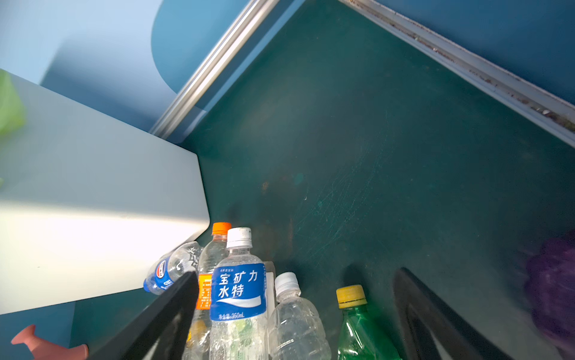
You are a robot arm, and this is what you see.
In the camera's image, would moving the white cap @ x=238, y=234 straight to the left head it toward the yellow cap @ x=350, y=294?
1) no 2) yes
1
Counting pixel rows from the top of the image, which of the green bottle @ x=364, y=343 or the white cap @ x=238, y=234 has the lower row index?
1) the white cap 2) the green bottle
1
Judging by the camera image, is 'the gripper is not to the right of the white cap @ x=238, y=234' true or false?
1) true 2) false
2
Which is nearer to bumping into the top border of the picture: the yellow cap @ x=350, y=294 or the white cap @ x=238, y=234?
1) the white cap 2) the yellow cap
1
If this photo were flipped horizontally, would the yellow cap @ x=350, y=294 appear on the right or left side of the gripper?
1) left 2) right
1
